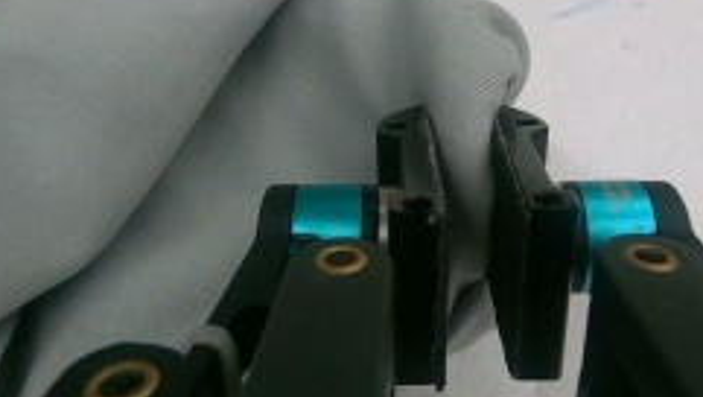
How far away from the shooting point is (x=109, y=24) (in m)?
0.116

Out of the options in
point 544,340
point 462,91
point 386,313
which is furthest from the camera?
point 462,91

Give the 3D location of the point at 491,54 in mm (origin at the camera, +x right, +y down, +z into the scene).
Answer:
(25, -26, 112)

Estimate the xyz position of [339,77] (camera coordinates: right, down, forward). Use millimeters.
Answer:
(-2, -26, 133)

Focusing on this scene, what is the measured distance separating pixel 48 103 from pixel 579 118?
4.45 inches

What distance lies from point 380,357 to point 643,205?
0.150 feet

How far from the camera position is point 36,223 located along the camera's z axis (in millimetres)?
107

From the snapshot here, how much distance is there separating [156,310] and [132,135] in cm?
3.1

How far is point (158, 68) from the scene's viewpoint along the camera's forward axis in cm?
11.9

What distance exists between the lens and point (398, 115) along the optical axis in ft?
0.358

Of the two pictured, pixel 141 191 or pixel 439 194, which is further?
pixel 141 191

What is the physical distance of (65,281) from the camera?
0.114 m

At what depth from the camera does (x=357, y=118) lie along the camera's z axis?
0.430 ft

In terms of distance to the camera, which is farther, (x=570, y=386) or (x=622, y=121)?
(x=622, y=121)

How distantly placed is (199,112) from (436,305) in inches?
2.70

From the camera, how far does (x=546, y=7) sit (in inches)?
6.49

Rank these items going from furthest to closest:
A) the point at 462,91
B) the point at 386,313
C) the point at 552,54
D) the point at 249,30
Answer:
the point at 552,54, the point at 249,30, the point at 462,91, the point at 386,313

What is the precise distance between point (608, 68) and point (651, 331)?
0.365 ft

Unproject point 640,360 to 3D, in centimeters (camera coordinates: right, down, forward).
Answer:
(2.9, 1.6, 6.1)

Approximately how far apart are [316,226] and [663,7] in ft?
0.432

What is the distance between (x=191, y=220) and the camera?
0.123 meters

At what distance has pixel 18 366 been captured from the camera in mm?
107
